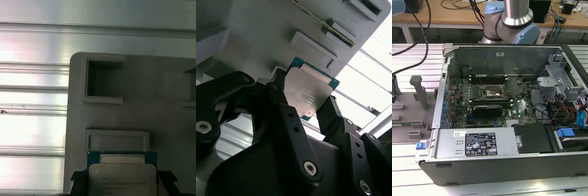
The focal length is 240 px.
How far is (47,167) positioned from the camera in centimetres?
22.7

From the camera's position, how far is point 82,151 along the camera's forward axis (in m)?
0.220

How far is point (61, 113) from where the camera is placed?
22.9cm

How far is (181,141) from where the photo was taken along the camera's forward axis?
22.1 centimetres

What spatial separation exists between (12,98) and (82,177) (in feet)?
0.408

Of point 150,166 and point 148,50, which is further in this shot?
point 148,50

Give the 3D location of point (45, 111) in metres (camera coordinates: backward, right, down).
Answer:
(-0.229, -0.050, 0.013)

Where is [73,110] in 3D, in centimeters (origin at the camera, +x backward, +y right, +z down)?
(-22.3, -2.2, 1.1)

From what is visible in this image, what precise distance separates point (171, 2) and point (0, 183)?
0.789 ft

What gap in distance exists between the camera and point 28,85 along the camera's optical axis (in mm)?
229

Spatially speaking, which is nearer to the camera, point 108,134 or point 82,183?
point 82,183

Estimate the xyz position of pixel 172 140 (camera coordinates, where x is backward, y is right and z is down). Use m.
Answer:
(-0.221, 0.070, 0.040)

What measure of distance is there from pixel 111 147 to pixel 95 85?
59 mm

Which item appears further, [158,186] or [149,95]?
[149,95]

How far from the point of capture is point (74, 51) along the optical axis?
0.229 metres

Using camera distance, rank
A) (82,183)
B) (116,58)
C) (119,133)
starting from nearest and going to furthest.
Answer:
(82,183) < (116,58) < (119,133)

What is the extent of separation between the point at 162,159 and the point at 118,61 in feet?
0.338

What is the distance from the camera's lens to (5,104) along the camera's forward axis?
0.230m

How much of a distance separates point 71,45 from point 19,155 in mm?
116

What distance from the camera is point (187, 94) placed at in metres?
0.222

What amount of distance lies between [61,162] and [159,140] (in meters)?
0.095

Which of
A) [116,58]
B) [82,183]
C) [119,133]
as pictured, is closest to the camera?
[82,183]

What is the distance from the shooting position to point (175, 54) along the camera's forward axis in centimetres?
22.7
